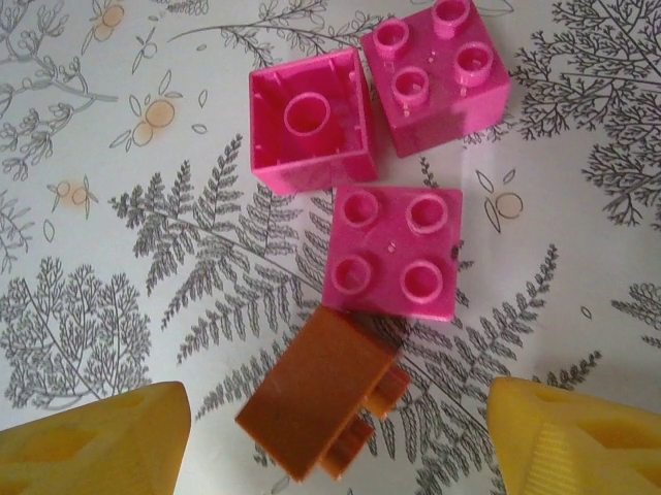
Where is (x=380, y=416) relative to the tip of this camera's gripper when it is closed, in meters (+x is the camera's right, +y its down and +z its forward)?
(0.010, 0.005, 0.003)

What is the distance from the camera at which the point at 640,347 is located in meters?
0.097

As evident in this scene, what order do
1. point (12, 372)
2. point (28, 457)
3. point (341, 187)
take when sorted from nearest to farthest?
point (28, 457) → point (341, 187) → point (12, 372)

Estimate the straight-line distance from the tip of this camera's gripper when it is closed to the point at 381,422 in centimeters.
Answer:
2.1

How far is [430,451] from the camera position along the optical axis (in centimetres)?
10.3

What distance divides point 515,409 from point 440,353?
1.13 inches

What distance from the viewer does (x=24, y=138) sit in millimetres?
165

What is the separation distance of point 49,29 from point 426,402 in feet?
0.706

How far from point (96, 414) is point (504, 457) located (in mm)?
83

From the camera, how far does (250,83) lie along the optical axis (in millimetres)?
113

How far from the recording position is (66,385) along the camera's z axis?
13.3cm

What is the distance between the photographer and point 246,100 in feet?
0.464

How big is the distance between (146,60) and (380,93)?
10.6 cm

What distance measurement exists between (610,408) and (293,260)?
85mm

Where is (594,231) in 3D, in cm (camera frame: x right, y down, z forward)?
(6.8, -0.4, 10.5)

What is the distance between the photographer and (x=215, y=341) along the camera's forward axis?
0.407ft

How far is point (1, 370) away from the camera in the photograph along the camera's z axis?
141 millimetres

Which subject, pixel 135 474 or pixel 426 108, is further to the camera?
pixel 426 108

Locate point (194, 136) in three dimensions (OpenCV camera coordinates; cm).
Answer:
(-5.0, -4.0, 14.3)

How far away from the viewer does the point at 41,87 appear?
0.169 meters

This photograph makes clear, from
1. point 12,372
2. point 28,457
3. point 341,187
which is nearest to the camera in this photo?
point 28,457

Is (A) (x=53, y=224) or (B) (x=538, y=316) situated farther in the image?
(A) (x=53, y=224)

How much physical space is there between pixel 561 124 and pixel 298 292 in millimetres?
89

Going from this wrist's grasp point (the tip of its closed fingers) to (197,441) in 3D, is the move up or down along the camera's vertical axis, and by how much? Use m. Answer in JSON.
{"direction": "down", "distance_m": 0.022}

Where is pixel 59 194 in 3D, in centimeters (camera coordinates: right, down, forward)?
(-10.5, -2.0, 15.3)

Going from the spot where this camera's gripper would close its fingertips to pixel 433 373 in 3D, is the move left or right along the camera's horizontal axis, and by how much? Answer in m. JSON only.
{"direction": "right", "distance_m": 0.025}

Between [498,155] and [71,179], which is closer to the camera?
[498,155]
